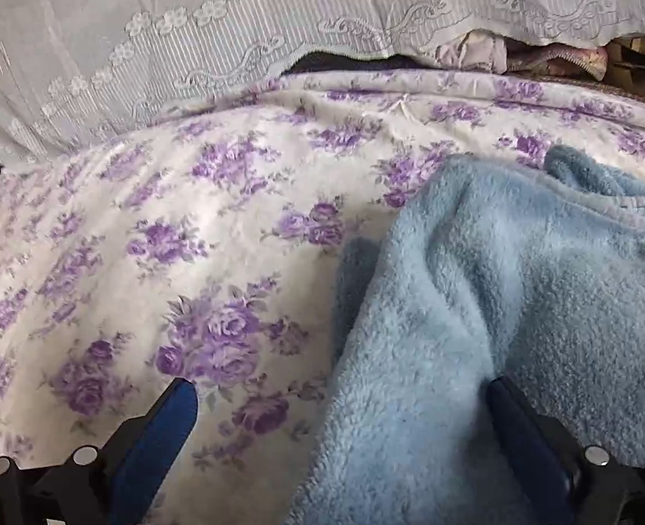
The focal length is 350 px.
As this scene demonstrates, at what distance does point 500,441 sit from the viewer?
0.08 m

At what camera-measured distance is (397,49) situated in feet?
1.27

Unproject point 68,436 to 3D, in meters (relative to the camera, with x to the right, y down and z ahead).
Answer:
(-0.123, 0.080, 0.120)

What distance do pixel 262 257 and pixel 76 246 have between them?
174 mm

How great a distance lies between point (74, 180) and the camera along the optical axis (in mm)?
357

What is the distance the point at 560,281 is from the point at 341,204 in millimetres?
142

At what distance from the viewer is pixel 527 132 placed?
0.715 feet

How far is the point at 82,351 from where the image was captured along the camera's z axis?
0.15m

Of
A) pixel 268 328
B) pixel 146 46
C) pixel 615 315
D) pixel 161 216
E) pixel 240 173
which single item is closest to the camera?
pixel 615 315

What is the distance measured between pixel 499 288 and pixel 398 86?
25.3 cm

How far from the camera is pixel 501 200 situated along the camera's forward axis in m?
0.14

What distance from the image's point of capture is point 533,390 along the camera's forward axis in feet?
0.29

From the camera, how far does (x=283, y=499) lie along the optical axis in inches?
4.05

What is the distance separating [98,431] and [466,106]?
329 millimetres

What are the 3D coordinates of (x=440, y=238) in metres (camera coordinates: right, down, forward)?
(0.045, -0.010, 0.129)

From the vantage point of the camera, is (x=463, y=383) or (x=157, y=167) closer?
(x=463, y=383)

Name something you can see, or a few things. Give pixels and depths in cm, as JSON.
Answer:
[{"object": "floral bedsheet", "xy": [145, 263], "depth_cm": 20.3}, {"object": "blue fleece garment", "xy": [546, 344], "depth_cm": 9.8}]

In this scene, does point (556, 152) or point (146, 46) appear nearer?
point (556, 152)
